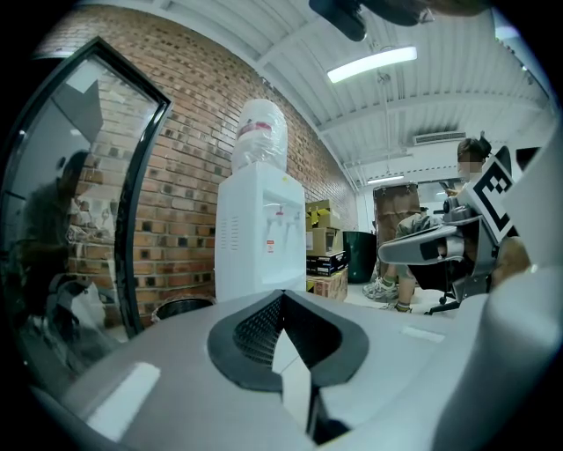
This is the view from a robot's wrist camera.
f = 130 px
The distance from the bottle near (260, 131) to the dispenser near (260, 238) is 18.0in.
Seen from the camera, the bottle near (260, 131) lies at a depth of 19.7in.
Measured from the camera, the dispenser near (260, 238) is 15.0in away.
Along the camera's viewing axis, point (335, 118) is 88.7in out.
Comparing point (238, 111) and point (289, 227), the more distant object is point (238, 111).
Point (222, 234) lies at roughly 19.5in from the camera.
The estimated depth of point (269, 286) from the camera is 15.0in.
From the look of it, point (243, 242) is 15.7in from the camera.
